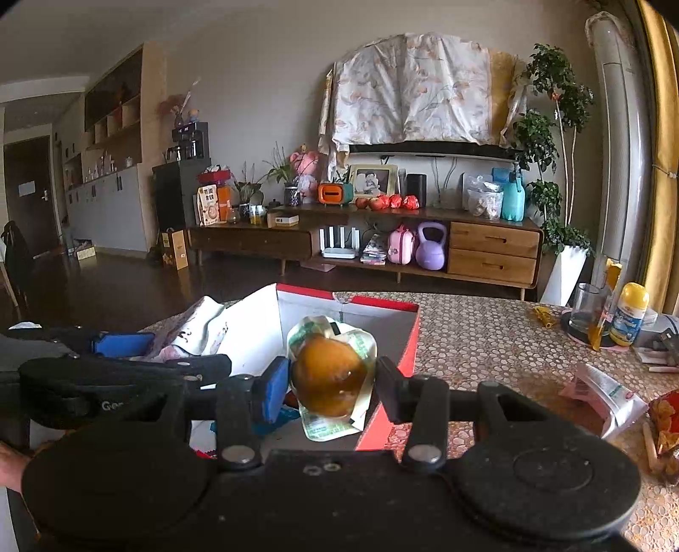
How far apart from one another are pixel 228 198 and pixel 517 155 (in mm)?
2044

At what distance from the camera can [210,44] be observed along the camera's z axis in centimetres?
195.5

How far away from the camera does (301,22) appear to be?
164.0 cm

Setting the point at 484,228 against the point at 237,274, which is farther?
the point at 237,274

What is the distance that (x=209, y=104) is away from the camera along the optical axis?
2.19 m

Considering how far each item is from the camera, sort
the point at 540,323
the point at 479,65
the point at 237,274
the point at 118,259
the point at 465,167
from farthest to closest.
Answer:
the point at 118,259, the point at 237,274, the point at 465,167, the point at 479,65, the point at 540,323

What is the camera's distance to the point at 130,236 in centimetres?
279.0

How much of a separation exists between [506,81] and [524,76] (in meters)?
0.12

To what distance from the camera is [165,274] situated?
2327mm

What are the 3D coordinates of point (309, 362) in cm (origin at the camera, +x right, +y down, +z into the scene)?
(-1.0, 3.0, 12.7)

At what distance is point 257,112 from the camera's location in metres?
2.06

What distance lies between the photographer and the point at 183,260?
2364 mm

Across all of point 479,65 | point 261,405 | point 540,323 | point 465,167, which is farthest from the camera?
point 465,167

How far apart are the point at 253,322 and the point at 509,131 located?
1.65 meters

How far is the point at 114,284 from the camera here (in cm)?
221.3

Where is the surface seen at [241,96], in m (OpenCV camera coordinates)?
(-0.715, -1.493, 2.058)

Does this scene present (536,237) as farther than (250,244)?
No

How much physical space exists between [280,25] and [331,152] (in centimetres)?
115.7

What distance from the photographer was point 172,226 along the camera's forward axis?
2384 millimetres

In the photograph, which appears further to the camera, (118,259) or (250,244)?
(118,259)

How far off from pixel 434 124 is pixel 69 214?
5.04 metres

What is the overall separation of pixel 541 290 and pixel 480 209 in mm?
552

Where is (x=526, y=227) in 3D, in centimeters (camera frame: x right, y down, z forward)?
(96.8, -31.3, 136.4)
